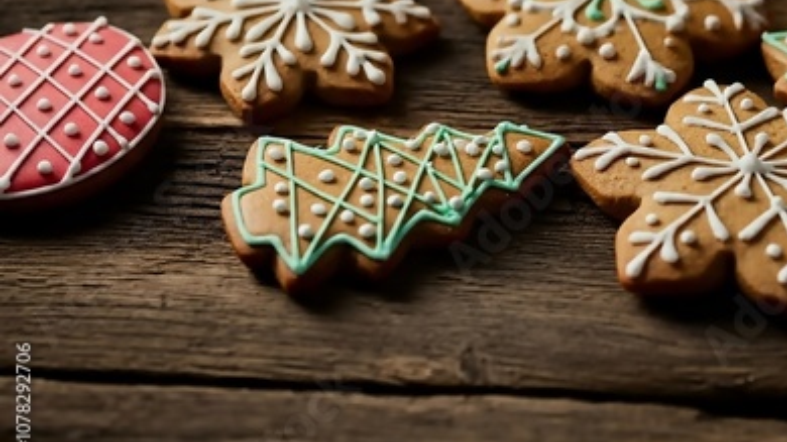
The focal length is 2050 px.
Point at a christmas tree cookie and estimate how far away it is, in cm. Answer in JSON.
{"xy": [376, 196], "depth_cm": 45.2}
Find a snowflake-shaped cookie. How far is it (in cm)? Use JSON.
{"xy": [749, 198], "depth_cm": 45.1}
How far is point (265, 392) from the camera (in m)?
0.432
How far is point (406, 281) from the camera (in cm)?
45.0
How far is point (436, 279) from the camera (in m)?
0.450
